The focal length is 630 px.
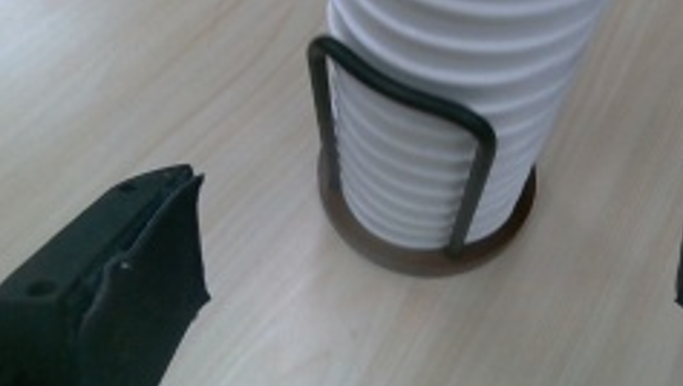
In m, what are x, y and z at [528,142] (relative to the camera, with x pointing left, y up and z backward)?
(-0.067, 0.018, -0.219)

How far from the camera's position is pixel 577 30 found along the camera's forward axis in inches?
6.73

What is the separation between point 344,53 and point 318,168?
12.2 centimetres

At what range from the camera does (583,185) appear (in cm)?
31.7

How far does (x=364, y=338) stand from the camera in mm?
278

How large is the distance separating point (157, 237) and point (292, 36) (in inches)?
11.61

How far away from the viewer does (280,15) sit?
0.37 metres

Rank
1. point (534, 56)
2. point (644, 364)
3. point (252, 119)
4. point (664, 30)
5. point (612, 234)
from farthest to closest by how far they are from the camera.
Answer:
point (664, 30) > point (252, 119) > point (612, 234) > point (644, 364) > point (534, 56)

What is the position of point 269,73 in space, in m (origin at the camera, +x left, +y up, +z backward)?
(0.039, 0.067, -0.348)

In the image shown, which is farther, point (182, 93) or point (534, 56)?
point (182, 93)

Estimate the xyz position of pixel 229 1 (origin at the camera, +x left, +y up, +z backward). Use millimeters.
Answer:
(67, 115, -374)

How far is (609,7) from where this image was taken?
37.9 cm

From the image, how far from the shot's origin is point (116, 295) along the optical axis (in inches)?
2.93

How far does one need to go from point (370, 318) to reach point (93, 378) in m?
0.22

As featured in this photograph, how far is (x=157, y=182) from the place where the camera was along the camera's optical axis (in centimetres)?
9.2

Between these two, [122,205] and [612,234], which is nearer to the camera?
[122,205]

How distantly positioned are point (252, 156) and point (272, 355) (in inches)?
3.97

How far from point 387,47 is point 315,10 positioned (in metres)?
0.21

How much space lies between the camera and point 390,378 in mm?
270

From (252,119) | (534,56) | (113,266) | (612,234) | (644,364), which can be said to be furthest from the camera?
(252,119)

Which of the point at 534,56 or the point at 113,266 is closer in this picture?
the point at 113,266

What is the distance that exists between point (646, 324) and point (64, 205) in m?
0.28

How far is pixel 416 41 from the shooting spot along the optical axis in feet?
0.55
